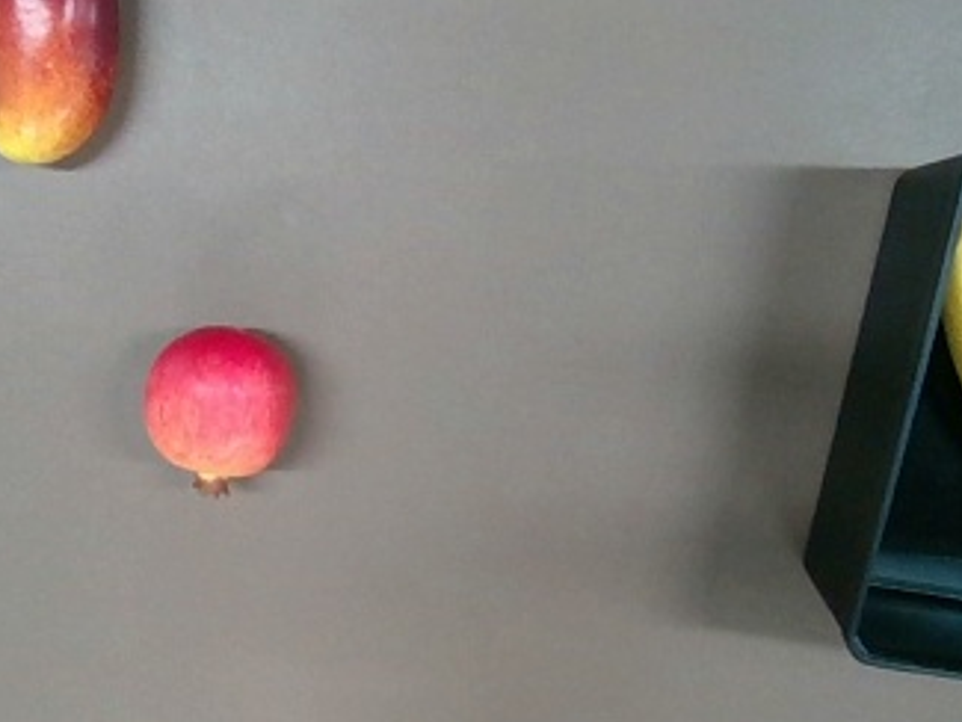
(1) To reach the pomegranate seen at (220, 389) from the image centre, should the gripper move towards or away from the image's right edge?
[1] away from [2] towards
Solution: 1
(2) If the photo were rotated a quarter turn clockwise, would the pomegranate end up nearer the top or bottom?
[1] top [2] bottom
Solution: 1
